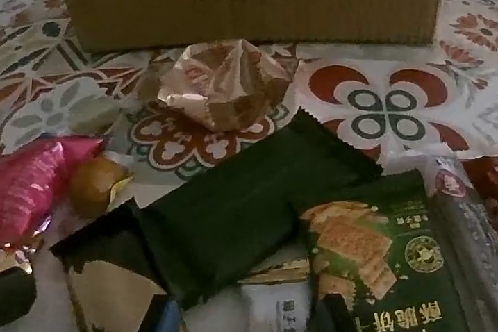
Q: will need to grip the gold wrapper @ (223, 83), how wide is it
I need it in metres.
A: 0.047 m
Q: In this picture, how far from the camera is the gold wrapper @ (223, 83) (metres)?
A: 0.185 m
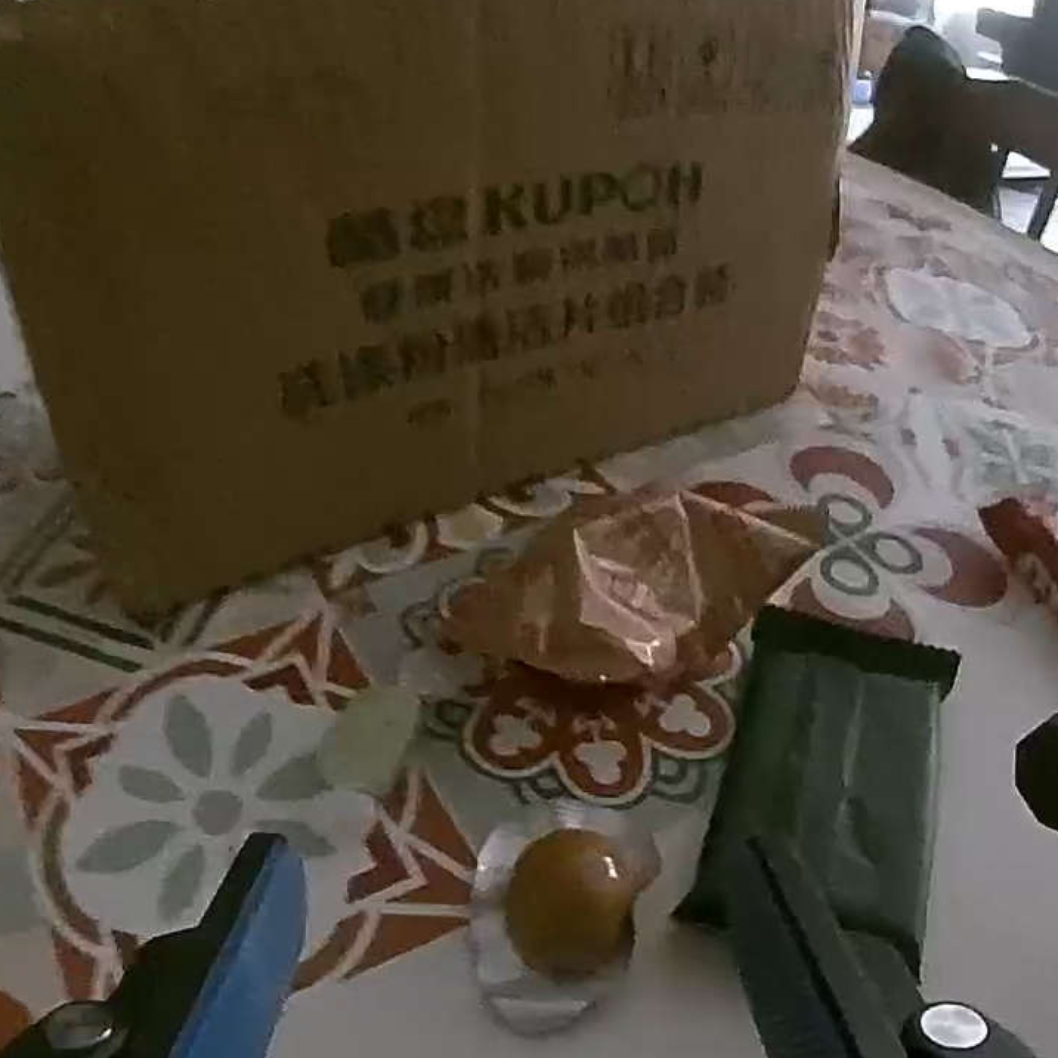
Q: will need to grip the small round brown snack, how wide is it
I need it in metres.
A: 0.023 m
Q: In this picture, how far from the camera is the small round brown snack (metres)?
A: 0.157 m
